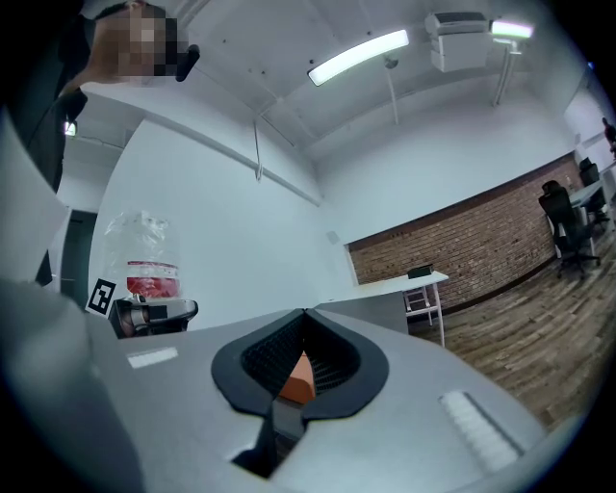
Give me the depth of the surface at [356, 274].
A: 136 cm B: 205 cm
B: 205 cm
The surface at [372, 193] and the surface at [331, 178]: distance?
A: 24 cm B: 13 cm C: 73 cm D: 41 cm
C: 73 cm
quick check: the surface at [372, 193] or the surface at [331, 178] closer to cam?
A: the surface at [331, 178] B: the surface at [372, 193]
B: the surface at [372, 193]
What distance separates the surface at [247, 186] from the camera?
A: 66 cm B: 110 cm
B: 110 cm
